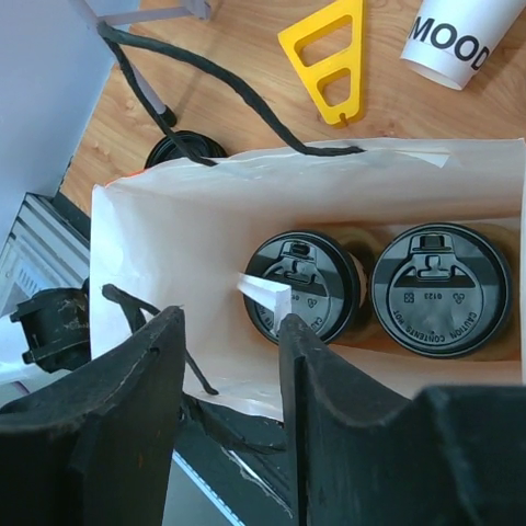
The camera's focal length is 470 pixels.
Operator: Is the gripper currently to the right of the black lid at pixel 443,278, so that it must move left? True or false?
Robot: false
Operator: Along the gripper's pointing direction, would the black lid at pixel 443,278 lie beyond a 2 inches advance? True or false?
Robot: true
